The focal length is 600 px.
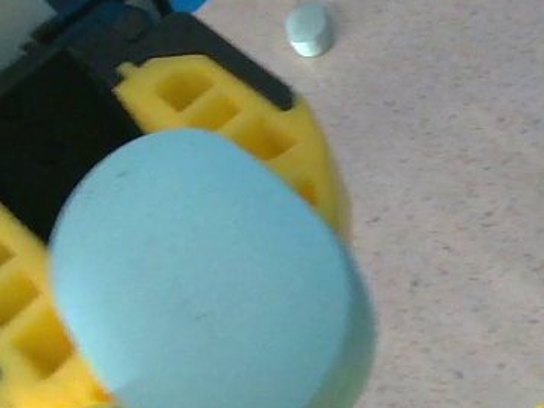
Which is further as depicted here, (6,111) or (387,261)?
(387,261)

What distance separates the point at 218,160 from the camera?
3.87 inches

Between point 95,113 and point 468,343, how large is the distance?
30.6 centimetres

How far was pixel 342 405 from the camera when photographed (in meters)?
0.09

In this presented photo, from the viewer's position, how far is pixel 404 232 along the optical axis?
441mm

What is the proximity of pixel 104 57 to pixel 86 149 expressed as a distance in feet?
0.09

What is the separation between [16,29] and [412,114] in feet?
1.28

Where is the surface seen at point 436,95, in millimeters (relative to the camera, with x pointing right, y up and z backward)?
(138, 91, -493)

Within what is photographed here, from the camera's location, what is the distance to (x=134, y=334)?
90 millimetres

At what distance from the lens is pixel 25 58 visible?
14.3 cm

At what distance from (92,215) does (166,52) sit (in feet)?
0.16

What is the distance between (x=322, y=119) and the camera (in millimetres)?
538

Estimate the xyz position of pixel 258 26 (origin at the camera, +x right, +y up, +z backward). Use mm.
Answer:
(-14, 192, -652)

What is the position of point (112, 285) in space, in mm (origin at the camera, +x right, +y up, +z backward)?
(-24, -13, -94)

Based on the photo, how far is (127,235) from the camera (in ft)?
0.32

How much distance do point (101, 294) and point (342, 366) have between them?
0.04 metres

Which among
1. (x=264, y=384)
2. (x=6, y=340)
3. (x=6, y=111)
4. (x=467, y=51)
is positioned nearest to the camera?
(x=264, y=384)

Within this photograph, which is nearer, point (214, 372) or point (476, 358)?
point (214, 372)

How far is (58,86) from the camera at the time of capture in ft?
0.47

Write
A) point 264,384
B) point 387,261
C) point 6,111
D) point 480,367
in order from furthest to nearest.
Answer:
point 387,261 → point 480,367 → point 6,111 → point 264,384

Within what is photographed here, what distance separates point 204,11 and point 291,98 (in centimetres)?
63.0

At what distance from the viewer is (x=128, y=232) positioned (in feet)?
0.32

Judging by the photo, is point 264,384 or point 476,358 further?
point 476,358
